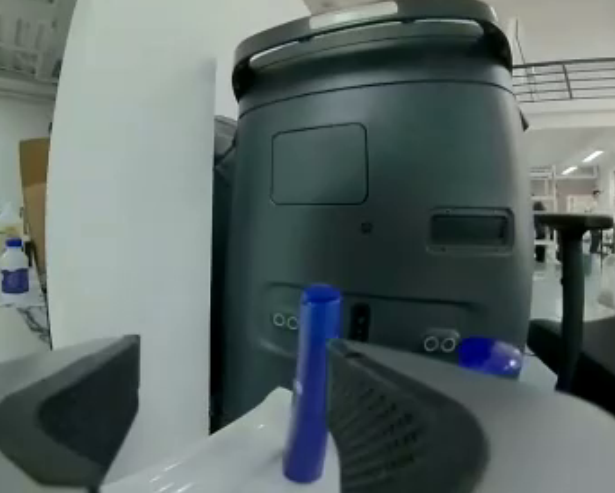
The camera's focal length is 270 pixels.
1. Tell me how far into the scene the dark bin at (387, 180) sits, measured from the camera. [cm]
The dark bin at (387, 180) sits about 39.4 cm away.
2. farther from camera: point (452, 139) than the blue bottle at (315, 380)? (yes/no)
Yes
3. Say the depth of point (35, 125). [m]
It's about 2.124 m away.
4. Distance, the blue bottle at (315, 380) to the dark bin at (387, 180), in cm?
Somewhere around 30.4 cm.
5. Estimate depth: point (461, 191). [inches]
Point (461, 191) sits about 14.8 in away.
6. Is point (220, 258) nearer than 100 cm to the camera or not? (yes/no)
Yes
